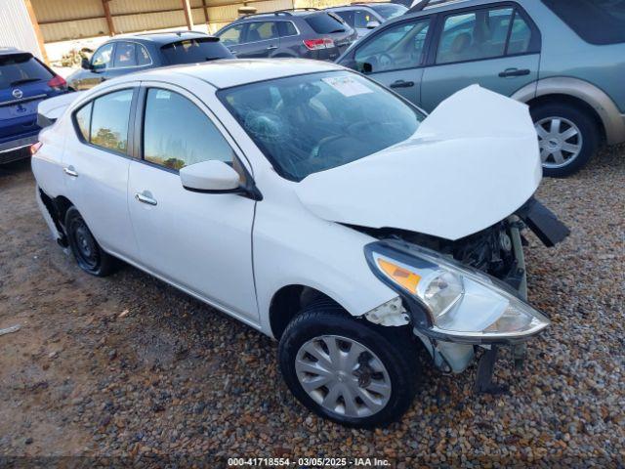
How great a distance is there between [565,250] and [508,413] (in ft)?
5.79

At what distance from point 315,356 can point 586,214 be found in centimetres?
310

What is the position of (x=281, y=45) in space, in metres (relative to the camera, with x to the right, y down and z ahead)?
(-0.68, -4.21, 9.99)

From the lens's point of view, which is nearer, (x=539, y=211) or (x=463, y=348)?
(x=463, y=348)

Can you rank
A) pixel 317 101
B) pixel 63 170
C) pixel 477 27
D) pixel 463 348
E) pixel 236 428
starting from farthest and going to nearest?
pixel 477 27, pixel 63 170, pixel 317 101, pixel 236 428, pixel 463 348

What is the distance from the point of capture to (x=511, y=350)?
221 cm

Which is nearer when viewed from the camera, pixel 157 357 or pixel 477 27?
pixel 157 357

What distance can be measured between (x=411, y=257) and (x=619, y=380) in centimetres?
140

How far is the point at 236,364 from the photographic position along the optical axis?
2.73 meters

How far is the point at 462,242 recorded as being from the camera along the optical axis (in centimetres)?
218

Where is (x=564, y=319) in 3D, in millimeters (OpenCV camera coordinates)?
(1545, 523, 2748)

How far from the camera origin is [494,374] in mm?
2424

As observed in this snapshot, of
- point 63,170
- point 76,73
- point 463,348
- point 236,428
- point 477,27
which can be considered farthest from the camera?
point 76,73

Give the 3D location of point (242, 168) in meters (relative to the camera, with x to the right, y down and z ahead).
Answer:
(-0.36, -0.34, 2.32)

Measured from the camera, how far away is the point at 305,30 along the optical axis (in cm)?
991

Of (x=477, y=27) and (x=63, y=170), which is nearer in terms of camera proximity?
(x=63, y=170)

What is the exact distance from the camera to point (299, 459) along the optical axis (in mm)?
2133

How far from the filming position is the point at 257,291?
2.34 m

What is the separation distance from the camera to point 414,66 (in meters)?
5.11

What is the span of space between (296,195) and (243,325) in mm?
1288

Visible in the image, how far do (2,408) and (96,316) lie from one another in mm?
888

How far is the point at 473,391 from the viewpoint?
91.9 inches

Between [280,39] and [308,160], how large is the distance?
861 centimetres
